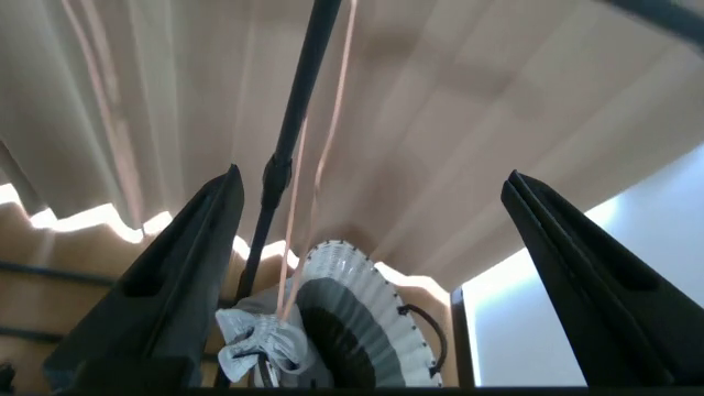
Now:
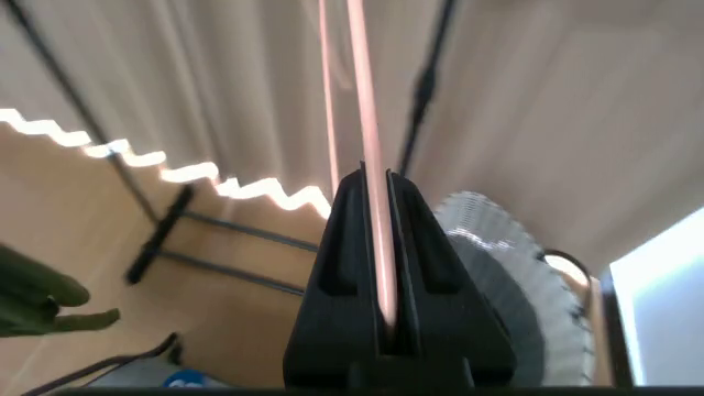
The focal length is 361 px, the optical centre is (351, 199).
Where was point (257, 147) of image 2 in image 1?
[84, 172]
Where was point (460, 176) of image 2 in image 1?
[329, 206]
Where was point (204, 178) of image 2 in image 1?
[7, 205]
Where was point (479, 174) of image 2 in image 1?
[348, 205]
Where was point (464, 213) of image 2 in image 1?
[333, 259]
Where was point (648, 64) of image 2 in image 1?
[496, 124]
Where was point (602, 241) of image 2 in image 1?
[454, 262]
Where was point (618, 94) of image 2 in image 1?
[472, 145]
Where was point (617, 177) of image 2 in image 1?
[468, 212]
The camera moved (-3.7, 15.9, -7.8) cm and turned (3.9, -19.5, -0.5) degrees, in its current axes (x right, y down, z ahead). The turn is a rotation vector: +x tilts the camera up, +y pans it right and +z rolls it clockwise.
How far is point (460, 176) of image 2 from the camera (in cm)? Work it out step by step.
Same point in image 1: (329, 206)
Lens distortion: small
Without the rotation = (329, 206) rotated by (-3.9, 19.5, 0.5) degrees = (455, 232)
Disparity in y = 232 - 176 = 56 px
Pixels from centre = 232 - 199 = 33 px
Depth = (focal length · move down - pixels from centre · move ahead) / disparity = (361 · 15.9 - 33 · (-7.8)) / 56 = (5739.9 - (-257.4)) / 56 = 5997.3 / 56 = 107.1 cm
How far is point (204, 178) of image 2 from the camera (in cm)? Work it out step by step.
Same point in image 1: (7, 205)
Lens distortion: too large to triangulate
Depth by eye ≈ 126.0 cm
